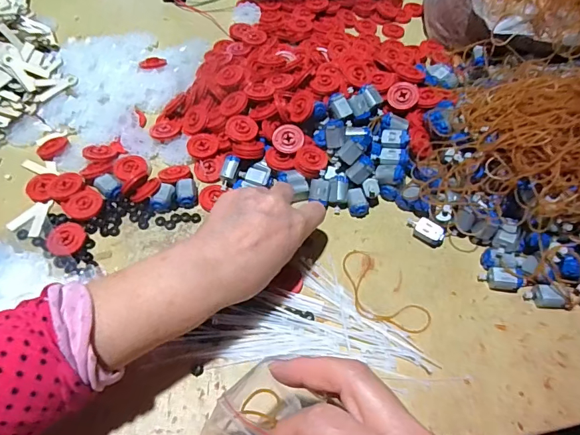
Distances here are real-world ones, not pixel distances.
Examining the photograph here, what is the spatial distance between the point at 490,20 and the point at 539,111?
17.5 cm

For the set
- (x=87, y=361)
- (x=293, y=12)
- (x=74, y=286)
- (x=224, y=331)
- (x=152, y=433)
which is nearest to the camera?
(x=87, y=361)

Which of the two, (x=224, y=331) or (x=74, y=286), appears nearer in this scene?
(x=74, y=286)

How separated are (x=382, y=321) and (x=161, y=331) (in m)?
0.19

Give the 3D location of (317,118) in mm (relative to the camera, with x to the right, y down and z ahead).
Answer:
(29, -106, 451)

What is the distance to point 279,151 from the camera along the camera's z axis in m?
0.43

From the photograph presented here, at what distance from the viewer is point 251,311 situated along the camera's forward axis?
14.08 inches

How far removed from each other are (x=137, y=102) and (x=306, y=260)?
267mm

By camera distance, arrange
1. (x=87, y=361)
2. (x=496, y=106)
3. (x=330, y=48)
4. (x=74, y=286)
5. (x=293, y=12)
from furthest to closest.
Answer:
(x=293, y=12)
(x=330, y=48)
(x=496, y=106)
(x=74, y=286)
(x=87, y=361)

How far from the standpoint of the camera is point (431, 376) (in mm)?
337

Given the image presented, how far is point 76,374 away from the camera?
0.781ft

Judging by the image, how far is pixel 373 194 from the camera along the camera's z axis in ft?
1.38

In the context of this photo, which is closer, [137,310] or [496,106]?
[137,310]

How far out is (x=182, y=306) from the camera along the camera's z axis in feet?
0.88

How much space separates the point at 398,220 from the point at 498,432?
198mm

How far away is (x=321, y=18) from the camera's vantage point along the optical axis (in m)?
0.60

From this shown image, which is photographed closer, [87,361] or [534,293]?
[87,361]

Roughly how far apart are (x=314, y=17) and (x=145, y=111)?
11.00 inches

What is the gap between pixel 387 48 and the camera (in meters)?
0.56

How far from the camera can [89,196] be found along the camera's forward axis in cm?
40.4

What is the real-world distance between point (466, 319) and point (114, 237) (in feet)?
1.08

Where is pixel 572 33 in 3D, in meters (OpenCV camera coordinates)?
(0.304, -0.198, 0.455)

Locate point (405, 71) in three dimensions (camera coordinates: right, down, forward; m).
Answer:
(0.131, -0.166, 0.481)
